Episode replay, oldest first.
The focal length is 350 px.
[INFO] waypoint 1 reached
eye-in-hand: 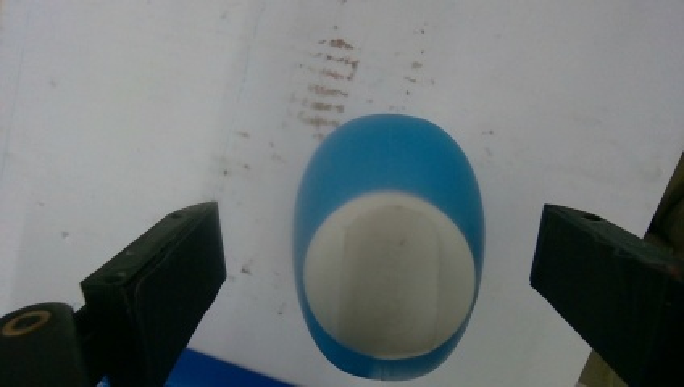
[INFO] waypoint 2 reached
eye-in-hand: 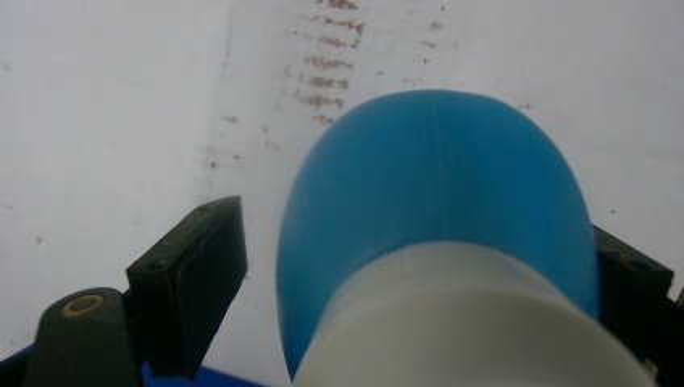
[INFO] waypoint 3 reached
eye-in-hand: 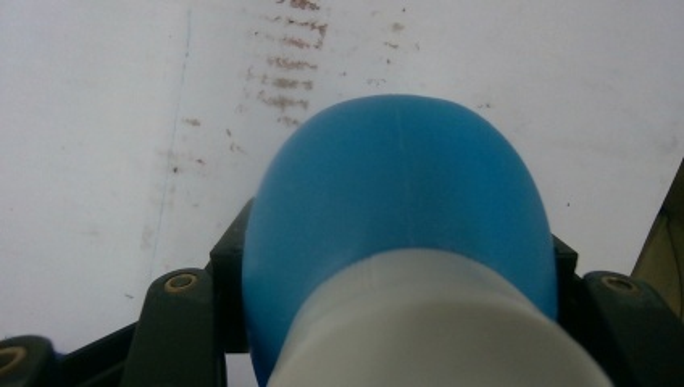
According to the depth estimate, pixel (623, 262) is 22.0cm from the camera.
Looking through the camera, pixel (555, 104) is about 20.4cm away.
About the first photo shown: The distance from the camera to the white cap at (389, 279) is 5.8cm.
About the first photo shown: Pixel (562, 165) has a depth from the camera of 23.9cm.
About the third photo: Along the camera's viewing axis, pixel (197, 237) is 22.5cm out.
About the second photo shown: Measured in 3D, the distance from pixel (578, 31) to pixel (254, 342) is 27.7cm.
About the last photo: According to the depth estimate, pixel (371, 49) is 20.2cm from the camera.
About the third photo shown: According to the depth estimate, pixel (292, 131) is 21.1cm from the camera.
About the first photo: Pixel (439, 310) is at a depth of 6.1cm.
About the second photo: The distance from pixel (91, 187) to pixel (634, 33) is 34.5cm.
